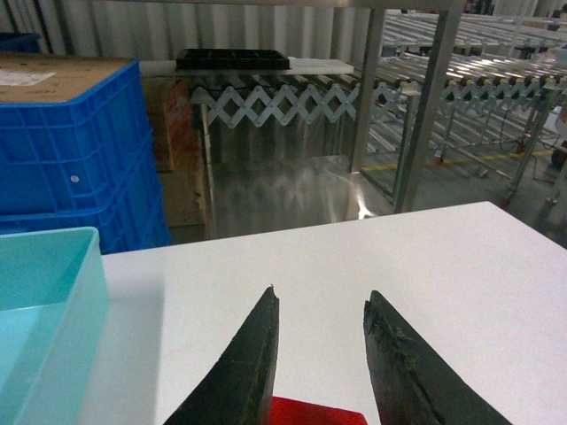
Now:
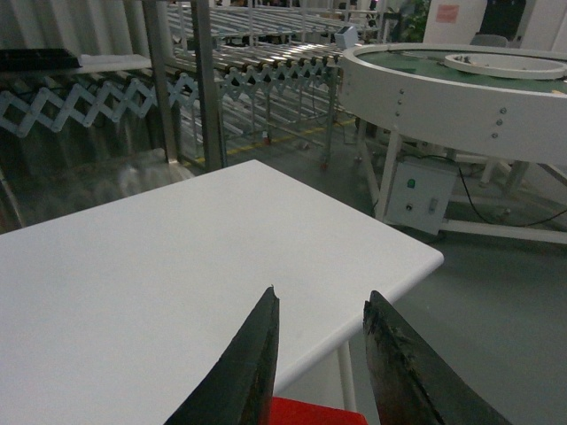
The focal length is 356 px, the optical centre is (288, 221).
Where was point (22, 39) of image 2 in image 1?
[244, 40]
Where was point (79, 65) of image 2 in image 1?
[289, 67]
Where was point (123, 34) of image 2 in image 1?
[326, 39]
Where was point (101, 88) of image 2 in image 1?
[304, 90]
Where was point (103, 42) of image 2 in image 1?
[307, 46]
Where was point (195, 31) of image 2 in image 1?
[436, 43]
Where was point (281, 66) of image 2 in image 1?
[488, 84]
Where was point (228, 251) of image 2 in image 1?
[487, 328]
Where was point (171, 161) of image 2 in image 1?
[354, 172]
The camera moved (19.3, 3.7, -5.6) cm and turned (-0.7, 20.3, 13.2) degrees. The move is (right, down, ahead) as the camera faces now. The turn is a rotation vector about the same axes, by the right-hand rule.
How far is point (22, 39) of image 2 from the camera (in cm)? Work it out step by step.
Match in image 1: (244, 40)
Lens distortion: small
Without the rotation = (244, 40) rotated by (0.7, -20.3, -13.2) degrees = (54, 41)
Parallax in x = 54 - 22 = 32 px
Pixels from centre = 54 - 288 = -234 px
Depth = (focal length × move right - pixels from centre × move ahead) / parallax = (356 × 19.3 - (-234) × (-5.6)) / 32 = (6870.8 - 1310.4) / 32 = 5560.4 / 32 = 173.8 cm
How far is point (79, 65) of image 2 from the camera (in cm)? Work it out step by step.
Match in image 1: (289, 67)
Lens distortion: small
Without the rotation = (289, 67) rotated by (0.7, -20.3, -13.2) degrees = (118, 68)
Parallax in x = 118 - 79 = 39 px
Pixels from centre = 118 - 288 = -170 px
Depth = (focal length × move right - pixels from centre × move ahead) / parallax = (356 × 19.3 - (-170) × (-5.6)) / 39 = (6870.8 - 952) / 39 = 5918.8 / 39 = 151.8 cm
